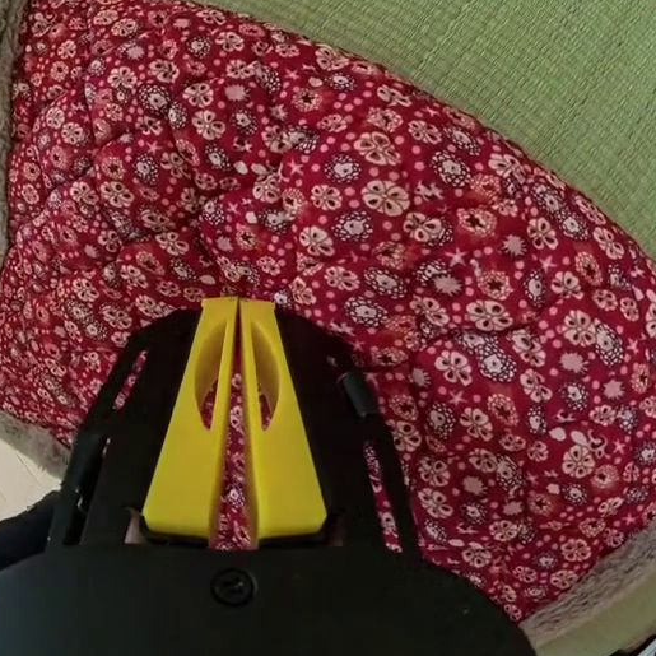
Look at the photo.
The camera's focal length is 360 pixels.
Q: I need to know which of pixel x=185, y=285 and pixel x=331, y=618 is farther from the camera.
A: pixel x=185, y=285
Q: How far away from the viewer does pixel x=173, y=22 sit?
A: about 11.8 cm
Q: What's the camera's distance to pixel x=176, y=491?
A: about 6.1 cm
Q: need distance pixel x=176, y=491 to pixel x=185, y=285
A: about 10.3 cm
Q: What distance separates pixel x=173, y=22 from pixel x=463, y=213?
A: about 15.1 cm
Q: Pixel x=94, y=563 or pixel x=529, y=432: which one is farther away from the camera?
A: pixel x=529, y=432
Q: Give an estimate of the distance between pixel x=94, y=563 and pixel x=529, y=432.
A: about 14.0 cm
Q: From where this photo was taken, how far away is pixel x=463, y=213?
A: about 11.7 cm
